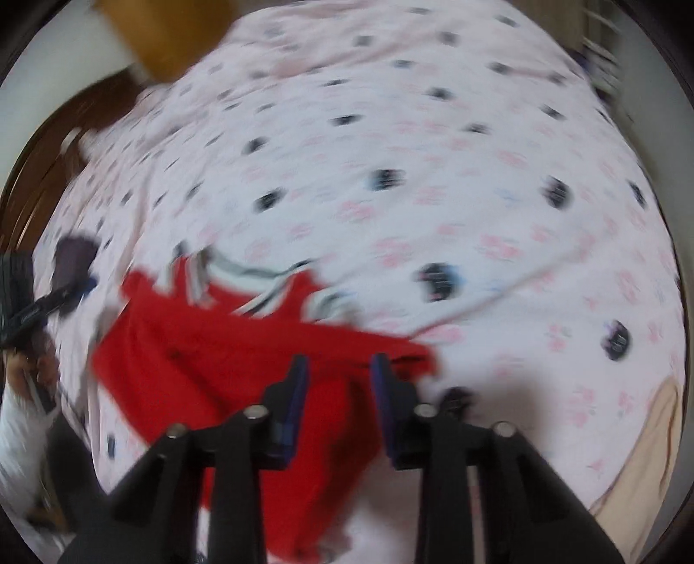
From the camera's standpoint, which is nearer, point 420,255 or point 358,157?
point 420,255

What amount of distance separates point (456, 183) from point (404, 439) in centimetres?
21.5

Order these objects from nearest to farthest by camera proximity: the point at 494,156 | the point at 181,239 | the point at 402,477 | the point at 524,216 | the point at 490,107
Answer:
the point at 402,477 → the point at 524,216 → the point at 494,156 → the point at 490,107 → the point at 181,239

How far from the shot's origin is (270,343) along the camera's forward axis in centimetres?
18.4

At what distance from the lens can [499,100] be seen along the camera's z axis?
23.7cm

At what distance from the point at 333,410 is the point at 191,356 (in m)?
0.140

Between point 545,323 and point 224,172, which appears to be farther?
point 224,172

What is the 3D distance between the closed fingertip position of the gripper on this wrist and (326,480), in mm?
86

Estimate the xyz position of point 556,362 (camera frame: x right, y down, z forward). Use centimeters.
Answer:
(14.7, 4.8, 13.4)

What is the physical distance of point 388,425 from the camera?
8.1 centimetres

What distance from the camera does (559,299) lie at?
14.7 cm

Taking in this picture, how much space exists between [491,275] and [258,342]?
0.585 feet

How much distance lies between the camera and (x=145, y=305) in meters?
0.244

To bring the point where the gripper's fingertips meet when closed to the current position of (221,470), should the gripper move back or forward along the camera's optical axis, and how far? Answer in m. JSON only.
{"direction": "back", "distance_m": 0.076}

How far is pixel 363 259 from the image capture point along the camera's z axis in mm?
212

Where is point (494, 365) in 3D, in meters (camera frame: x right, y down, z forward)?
(0.102, 0.048, 0.151)

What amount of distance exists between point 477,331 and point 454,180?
136mm

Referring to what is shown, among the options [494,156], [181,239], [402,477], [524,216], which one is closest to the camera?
[402,477]

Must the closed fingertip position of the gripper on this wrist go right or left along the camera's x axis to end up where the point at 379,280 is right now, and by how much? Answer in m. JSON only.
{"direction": "right", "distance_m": 0.028}

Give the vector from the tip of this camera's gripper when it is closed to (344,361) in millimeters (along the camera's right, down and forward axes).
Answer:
(1, 7, 35)

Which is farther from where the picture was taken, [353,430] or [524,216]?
[524,216]

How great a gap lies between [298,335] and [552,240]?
0.697 ft

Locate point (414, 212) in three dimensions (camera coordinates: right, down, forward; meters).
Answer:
(0.062, -0.067, 0.212)

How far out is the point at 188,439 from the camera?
6.3 centimetres

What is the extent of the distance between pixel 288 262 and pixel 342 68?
0.443 meters

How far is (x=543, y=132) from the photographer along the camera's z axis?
197mm

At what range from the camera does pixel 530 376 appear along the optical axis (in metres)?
0.139
